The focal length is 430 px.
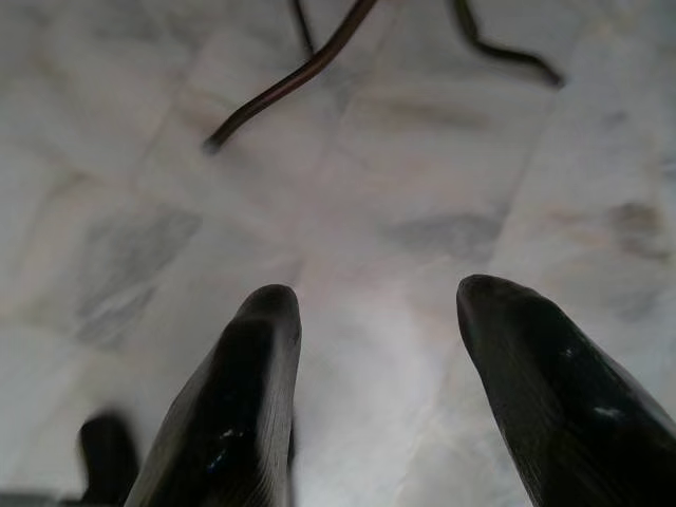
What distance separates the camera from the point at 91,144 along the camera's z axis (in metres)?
0.808

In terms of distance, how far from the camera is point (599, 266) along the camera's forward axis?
767 millimetres

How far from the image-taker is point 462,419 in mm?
650

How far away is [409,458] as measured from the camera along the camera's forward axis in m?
0.638

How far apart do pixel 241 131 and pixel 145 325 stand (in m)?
0.385

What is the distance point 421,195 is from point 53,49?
2.569ft

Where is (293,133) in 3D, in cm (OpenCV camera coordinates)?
(-8.6, -22.2, 79.8)

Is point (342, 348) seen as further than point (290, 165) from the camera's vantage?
No

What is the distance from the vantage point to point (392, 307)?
27.26 inches

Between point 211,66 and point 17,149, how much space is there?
40.1 cm

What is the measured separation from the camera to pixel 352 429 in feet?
2.118

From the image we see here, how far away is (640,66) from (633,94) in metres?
0.065

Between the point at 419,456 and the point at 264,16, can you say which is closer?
the point at 419,456

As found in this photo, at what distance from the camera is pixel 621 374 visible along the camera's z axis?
0.066 meters

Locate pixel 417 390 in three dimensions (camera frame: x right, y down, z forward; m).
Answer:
(0.121, 0.213, 0.659)

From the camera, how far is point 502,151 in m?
0.807

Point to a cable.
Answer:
[307, 70]
